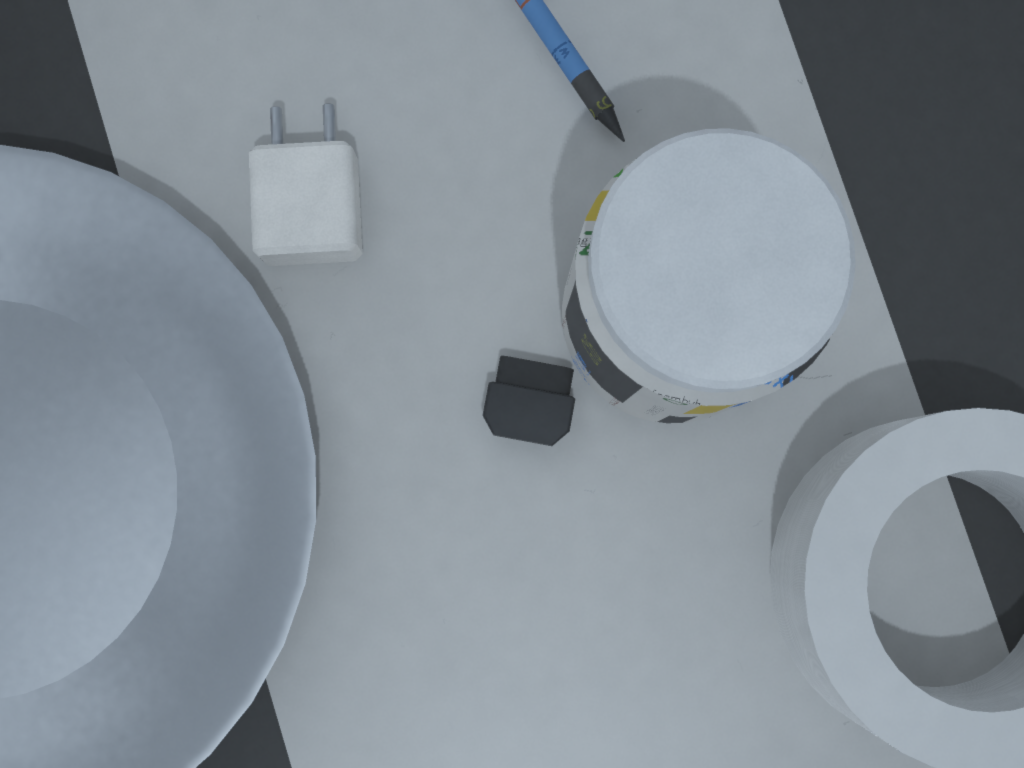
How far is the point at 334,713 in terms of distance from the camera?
40.6cm

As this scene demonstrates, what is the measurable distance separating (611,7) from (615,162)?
0.196 ft

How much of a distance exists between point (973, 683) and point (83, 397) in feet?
1.088

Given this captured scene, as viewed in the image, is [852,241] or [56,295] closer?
[852,241]

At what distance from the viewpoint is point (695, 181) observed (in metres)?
0.317

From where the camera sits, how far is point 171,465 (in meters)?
0.410

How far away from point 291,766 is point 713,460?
18.5 centimetres

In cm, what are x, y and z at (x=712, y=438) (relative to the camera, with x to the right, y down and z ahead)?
(7.3, 2.0, 41.6)

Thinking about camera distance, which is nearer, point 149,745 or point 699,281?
point 699,281

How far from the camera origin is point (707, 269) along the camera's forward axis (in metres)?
0.314

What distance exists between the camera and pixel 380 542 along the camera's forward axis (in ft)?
1.351

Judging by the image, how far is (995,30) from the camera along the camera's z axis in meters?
0.433

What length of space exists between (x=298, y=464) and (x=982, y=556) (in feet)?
0.807

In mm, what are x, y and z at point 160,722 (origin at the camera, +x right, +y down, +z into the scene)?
(-119, 115, 390)

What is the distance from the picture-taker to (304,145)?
402 mm

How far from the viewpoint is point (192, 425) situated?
40.8 centimetres
